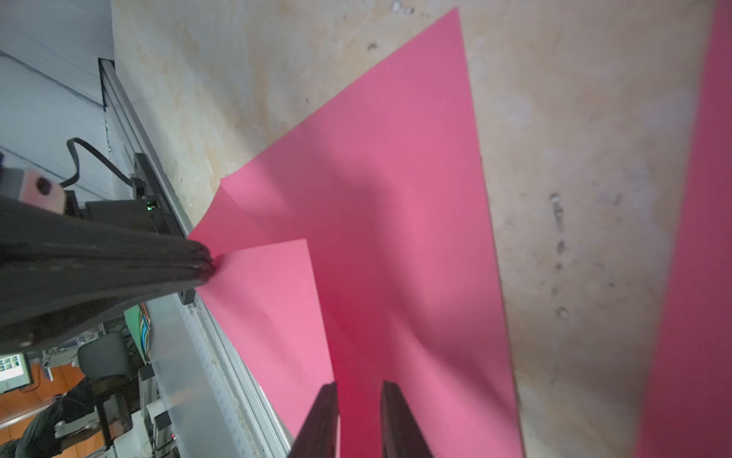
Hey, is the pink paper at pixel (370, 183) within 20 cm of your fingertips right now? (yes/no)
yes
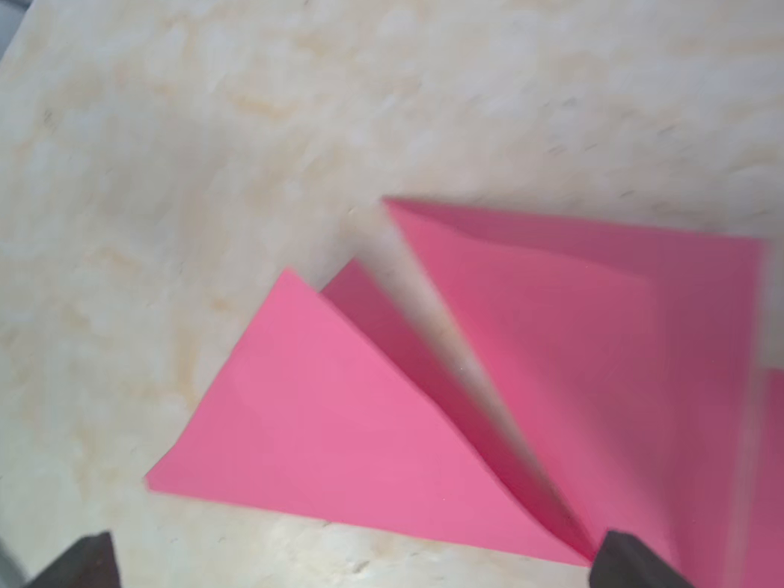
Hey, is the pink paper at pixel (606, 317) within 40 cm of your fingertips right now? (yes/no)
yes
